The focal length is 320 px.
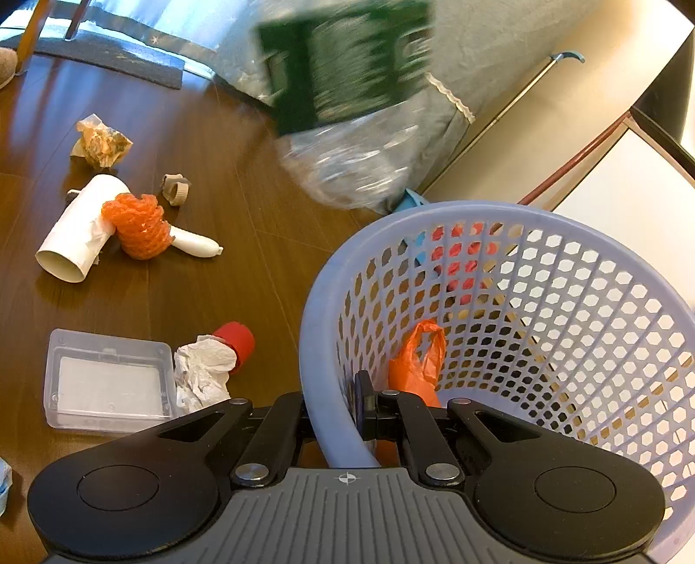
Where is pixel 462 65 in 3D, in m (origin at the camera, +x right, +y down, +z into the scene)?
(0.289, -0.580, 0.567)

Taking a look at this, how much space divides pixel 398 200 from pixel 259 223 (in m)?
0.508

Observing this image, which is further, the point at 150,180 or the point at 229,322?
the point at 150,180

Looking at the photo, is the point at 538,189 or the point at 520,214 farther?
the point at 538,189

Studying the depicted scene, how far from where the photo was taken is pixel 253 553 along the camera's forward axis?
3.9 centimetres

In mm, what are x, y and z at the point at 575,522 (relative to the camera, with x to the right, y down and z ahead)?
(41, 36, 37)

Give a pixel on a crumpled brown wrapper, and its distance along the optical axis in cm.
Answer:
[103, 142], 24.2 cm

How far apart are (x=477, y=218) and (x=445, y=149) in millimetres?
660

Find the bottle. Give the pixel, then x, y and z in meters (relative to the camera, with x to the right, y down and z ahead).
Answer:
(351,129), at (0.031, -0.436, 0.693)

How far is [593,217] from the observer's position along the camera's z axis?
433mm

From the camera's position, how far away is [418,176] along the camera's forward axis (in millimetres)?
779

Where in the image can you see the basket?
[330, 329]

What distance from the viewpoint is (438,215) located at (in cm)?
19.3

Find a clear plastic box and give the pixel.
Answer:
(109, 386)

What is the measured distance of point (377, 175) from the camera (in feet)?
2.458

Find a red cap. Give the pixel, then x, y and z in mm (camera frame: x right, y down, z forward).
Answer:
[238, 342], at (-76, 23, 243)

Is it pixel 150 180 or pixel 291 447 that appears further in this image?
pixel 150 180

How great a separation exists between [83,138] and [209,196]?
0.608 ft

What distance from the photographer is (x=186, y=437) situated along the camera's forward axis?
7.1cm

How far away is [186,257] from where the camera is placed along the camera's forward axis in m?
0.289

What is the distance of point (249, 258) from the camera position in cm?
35.2

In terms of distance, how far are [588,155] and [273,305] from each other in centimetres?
89.6
